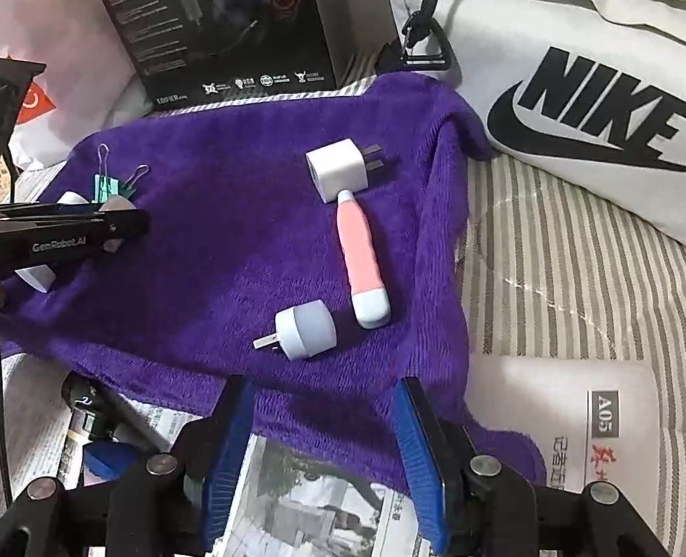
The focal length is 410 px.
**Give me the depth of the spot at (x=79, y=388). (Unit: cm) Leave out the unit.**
18.7

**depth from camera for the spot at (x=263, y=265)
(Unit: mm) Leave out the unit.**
226

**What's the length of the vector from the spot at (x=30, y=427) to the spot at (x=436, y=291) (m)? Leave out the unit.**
0.250

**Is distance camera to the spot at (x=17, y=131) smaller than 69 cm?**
Yes.

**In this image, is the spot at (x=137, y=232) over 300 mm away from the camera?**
No.

